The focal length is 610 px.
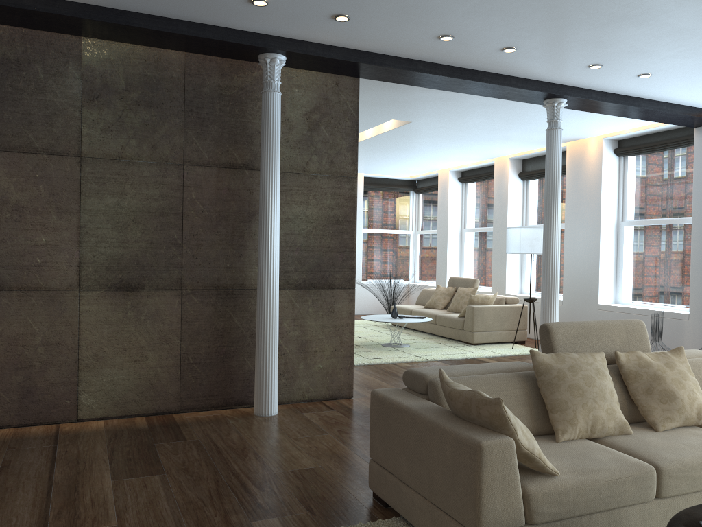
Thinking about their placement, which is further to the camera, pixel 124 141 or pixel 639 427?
pixel 124 141

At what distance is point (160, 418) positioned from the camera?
477 cm

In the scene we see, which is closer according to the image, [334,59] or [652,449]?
[652,449]

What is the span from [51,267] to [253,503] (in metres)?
2.48

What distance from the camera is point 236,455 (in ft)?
12.9

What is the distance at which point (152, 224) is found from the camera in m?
4.80

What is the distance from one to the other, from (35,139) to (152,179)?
852 millimetres

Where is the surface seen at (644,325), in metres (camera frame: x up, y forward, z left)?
(-0.39, 3.77, -1.82)

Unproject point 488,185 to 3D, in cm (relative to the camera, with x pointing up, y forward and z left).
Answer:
(147, 1151, -260)

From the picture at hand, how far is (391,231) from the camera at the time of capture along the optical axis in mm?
13662

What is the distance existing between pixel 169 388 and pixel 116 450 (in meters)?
0.92

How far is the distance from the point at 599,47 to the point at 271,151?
274 centimetres

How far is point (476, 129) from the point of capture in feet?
26.5

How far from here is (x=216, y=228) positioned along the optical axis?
5001mm

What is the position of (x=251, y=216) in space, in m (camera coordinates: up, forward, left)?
(0.40, 5.12, 0.84)

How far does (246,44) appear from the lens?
15.2 ft

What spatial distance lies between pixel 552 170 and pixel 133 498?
15.7 feet

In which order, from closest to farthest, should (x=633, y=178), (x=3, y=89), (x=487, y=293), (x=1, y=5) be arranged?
(x=1, y=5)
(x=3, y=89)
(x=633, y=178)
(x=487, y=293)

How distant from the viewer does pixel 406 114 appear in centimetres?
728

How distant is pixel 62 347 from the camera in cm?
455

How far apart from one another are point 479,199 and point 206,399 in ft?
26.4

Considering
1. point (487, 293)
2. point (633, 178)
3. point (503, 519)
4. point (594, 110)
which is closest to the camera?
point (503, 519)

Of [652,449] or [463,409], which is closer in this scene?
[463,409]
